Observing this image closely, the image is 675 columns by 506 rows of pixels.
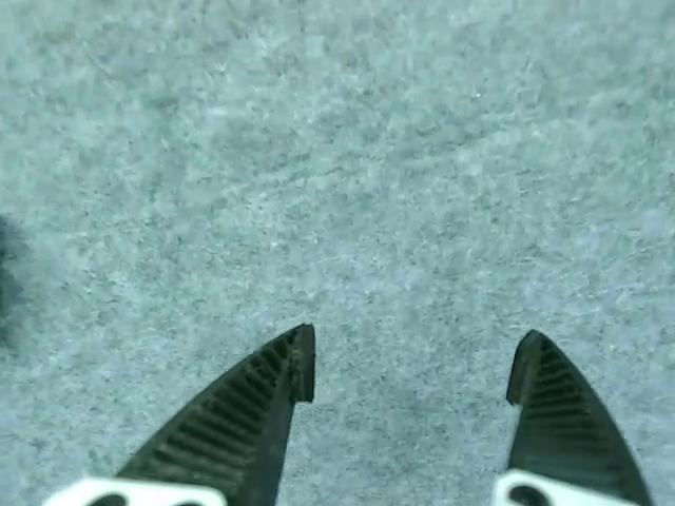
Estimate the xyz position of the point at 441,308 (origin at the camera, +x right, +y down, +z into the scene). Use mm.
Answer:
(33, 20, 172)

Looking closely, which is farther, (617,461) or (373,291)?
(373,291)

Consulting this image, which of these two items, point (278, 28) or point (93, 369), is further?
point (93, 369)

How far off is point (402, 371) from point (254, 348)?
0.06 meters

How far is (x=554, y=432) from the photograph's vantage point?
0.09 metres

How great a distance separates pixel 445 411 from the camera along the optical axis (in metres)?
0.18

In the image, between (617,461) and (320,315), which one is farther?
(320,315)

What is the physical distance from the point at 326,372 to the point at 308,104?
97mm

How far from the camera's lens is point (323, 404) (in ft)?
0.61

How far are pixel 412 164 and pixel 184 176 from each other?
0.08 metres

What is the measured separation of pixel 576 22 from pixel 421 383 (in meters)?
0.13

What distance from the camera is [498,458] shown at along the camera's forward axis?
0.622 feet

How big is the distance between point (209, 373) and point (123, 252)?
0.06 meters

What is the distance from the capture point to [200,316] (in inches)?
6.92

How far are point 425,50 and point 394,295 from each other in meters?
0.08

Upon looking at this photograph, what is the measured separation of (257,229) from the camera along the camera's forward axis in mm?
166

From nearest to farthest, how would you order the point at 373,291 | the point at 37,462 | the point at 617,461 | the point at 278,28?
the point at 617,461
the point at 278,28
the point at 373,291
the point at 37,462

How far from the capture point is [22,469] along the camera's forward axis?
0.20m

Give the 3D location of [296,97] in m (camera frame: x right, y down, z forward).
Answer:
(-0.017, -0.050, 0.153)

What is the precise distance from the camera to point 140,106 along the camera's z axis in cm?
15.5

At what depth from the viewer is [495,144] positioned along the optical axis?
15.5 centimetres

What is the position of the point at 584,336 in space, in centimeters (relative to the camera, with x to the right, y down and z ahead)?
(8.5, 3.0, 17.4)

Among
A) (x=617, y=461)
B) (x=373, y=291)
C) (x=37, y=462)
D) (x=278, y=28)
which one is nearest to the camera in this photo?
(x=617, y=461)
